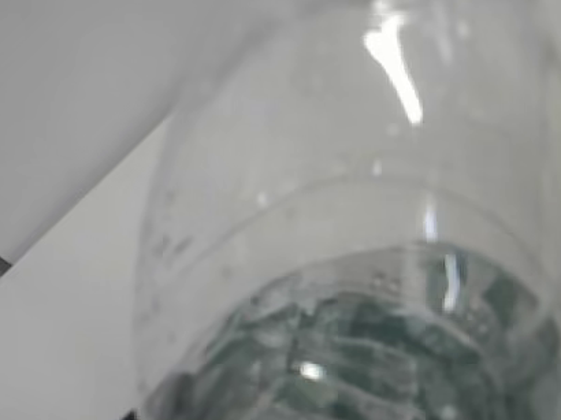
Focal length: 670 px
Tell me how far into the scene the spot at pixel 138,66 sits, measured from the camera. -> About 38.0 cm.
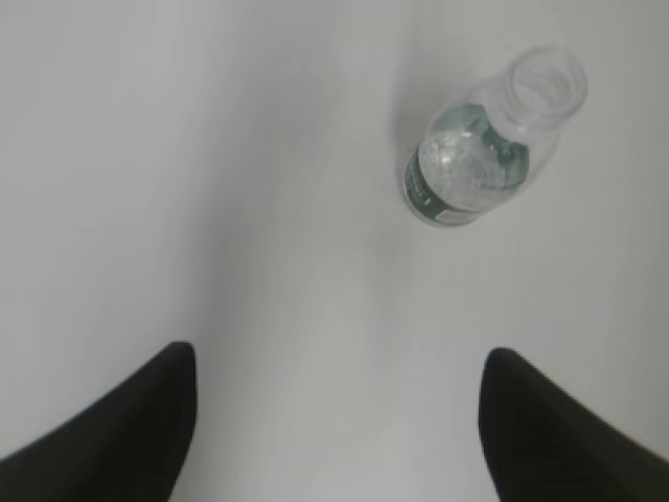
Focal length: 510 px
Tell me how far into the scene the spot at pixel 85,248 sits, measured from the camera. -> About 35.7 cm.
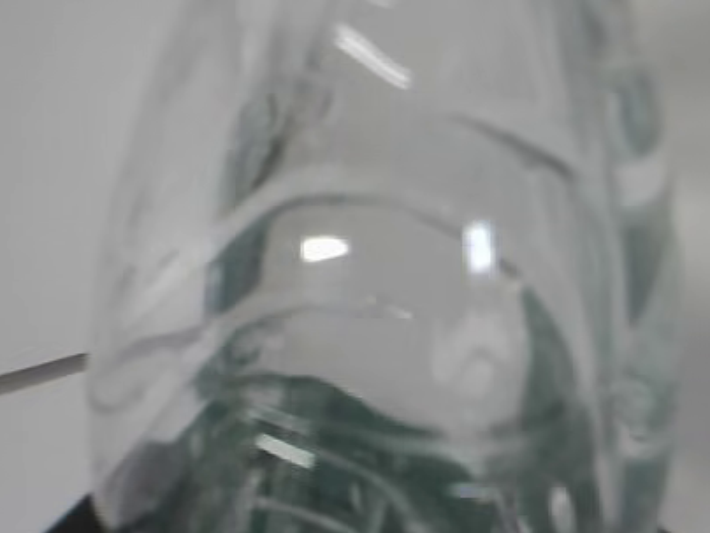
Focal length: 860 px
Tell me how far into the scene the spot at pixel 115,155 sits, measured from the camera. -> About 36.8 cm.
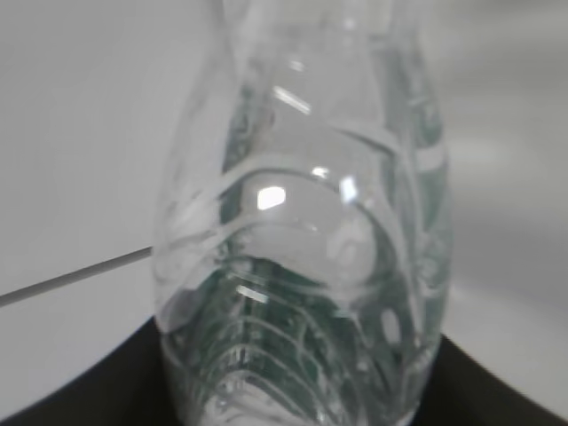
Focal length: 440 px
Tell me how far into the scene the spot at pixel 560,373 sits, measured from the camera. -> About 23.4 cm.
